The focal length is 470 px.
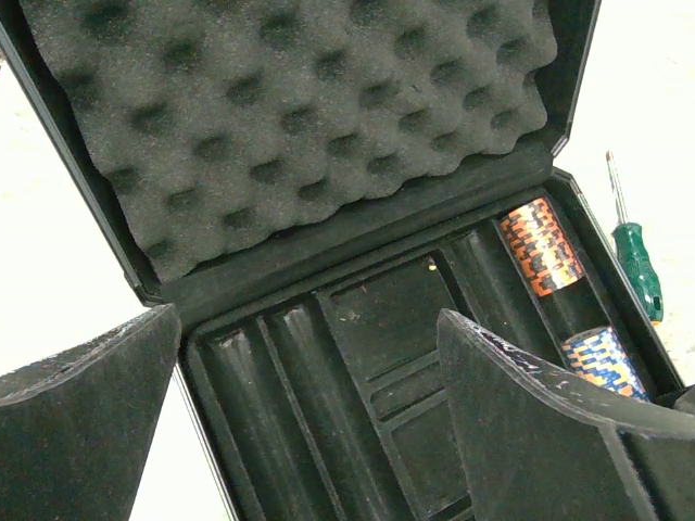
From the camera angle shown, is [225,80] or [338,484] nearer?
[225,80]

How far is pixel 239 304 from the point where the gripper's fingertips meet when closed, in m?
0.16

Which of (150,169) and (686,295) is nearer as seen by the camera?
(150,169)

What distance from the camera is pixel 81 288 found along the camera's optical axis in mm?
326

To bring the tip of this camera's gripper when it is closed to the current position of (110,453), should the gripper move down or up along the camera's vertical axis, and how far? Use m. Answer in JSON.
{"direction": "down", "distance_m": 0.024}

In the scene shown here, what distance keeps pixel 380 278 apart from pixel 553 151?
0.525ft

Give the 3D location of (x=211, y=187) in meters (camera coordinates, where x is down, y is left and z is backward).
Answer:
(-0.042, 0.078, -0.265)

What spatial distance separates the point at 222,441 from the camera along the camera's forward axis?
28.3 centimetres

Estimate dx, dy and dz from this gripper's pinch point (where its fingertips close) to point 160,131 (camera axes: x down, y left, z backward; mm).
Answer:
(-85, 83, -88)

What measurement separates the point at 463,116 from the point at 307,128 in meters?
0.12

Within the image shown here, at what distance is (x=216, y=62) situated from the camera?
23.0cm

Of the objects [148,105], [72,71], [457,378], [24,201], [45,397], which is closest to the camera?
[45,397]

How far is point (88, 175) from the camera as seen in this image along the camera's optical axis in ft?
0.72

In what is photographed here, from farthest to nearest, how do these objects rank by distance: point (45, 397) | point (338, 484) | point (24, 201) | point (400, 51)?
point (24, 201)
point (338, 484)
point (400, 51)
point (45, 397)

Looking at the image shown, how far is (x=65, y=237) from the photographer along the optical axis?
0.33m

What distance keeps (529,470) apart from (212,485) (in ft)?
0.92

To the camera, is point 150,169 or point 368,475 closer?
point 150,169

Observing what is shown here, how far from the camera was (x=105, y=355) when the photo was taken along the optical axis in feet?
0.32

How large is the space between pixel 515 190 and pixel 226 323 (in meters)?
0.23

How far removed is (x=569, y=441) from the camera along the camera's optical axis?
0.07 m

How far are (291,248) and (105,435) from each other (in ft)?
0.68

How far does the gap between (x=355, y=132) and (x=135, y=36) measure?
13.3cm

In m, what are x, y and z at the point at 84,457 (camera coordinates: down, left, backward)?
(0.039, 0.052, -0.090)

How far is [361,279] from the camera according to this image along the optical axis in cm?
34.0

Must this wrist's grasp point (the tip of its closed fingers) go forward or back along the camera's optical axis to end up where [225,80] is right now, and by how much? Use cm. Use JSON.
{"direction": "forward", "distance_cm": 8.8}

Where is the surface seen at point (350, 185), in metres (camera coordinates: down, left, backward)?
(-0.049, -0.001, -0.308)

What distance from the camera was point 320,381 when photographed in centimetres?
32.8
